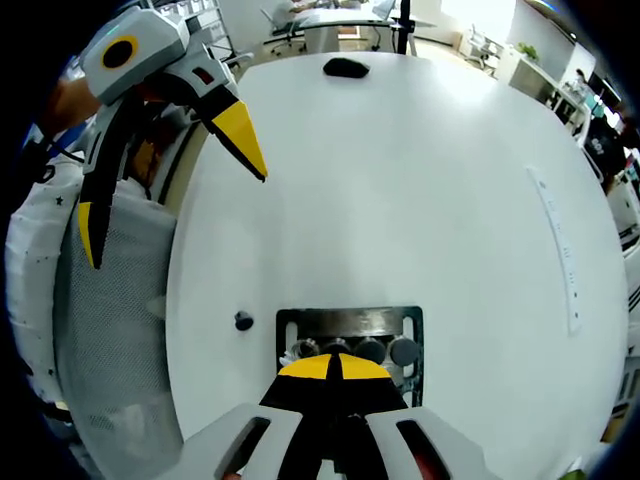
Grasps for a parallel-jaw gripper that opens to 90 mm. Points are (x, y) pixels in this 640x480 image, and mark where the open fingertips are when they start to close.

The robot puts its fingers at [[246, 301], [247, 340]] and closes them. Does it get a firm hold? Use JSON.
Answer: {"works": true}

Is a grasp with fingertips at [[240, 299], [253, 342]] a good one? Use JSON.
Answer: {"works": true}

